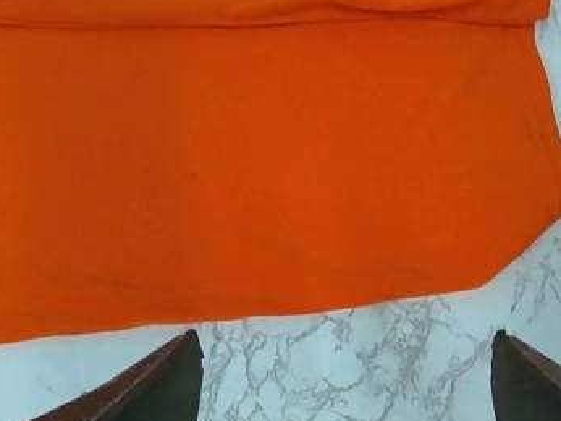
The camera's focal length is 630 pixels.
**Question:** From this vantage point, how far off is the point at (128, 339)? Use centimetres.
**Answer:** 34.3 cm

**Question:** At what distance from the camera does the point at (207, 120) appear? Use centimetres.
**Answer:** 38.5 cm

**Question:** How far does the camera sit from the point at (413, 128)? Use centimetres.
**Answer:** 38.4 cm

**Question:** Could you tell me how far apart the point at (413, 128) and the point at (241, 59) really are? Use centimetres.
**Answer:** 11.3 cm

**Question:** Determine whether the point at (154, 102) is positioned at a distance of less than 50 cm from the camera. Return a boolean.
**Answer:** true

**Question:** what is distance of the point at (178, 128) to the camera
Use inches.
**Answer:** 15.1 in

